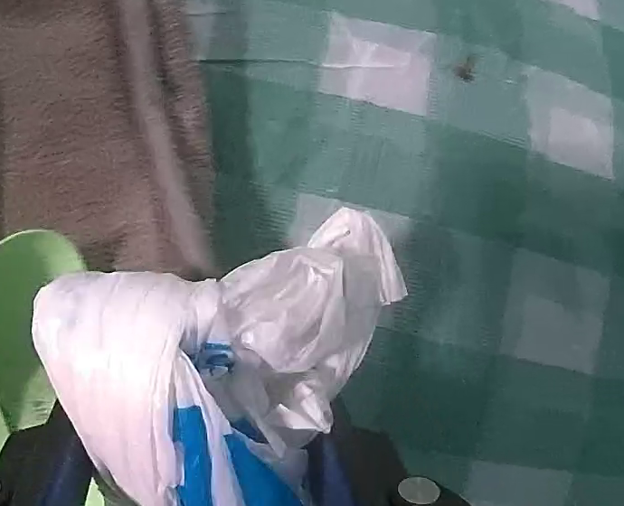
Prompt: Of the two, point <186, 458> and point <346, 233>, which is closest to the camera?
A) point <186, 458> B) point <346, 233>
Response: A) point <186, 458>

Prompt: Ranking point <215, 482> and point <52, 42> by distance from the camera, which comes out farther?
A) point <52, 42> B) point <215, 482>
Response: A) point <52, 42>

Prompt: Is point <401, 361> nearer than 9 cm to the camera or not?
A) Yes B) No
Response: B) No

